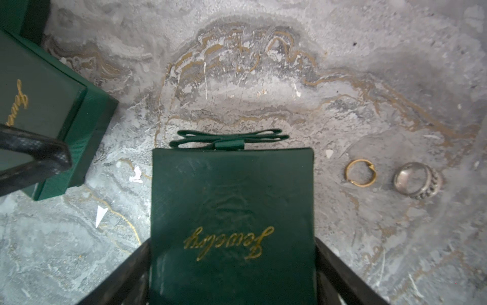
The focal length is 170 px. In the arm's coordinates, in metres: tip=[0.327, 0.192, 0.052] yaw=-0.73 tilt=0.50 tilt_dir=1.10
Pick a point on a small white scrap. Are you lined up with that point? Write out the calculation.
Small white scrap: at (134, 179)
Spot straight below the gripper: (242, 219)
Error right in the image ~ -0.093 m
Error up in the image ~ 0.028 m
Image right, in the arm's axes = (cos(yaw), sin(yaw)) = (cos(-0.73), sin(-0.73)) = (0.745, -0.667)
Image up, in the arm's axes = (-sin(yaw), cos(yaw)) = (0.667, 0.745)
Move = error right * image right + error up * image up = -0.093 * (0.745, -0.667) + 0.028 * (0.667, 0.745) = (-0.051, 0.083) m
Goal = tip + move = (0.327, 0.192) + (-0.051, 0.083) = (0.276, 0.275) m
Length of the move = sqrt((-0.051)**2 + 0.083**2) = 0.097 m
Lined up (within 0.02 m)? 0.097 >= 0.02, so no
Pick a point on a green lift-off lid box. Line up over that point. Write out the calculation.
Green lift-off lid box: at (53, 104)
Spot straight below the gripper: (242, 219)
Error right in the image ~ -0.125 m
Error up in the image ~ 0.079 m
Image right, in the arm's axes = (cos(yaw), sin(yaw)) = (cos(-0.73), sin(-0.73)) = (0.745, -0.667)
Image up, in the arm's axes = (-sin(yaw), cos(yaw)) = (0.667, 0.745)
Move = error right * image right + error up * image up = -0.125 * (0.745, -0.667) + 0.079 * (0.667, 0.745) = (-0.040, 0.142) m
Goal = tip + move = (0.327, 0.192) + (-0.040, 0.142) = (0.287, 0.334) m
Length of the move = sqrt((-0.040)**2 + 0.142**2) = 0.148 m
Already lined up (within 0.02 m)? 0.148 >= 0.02, so no
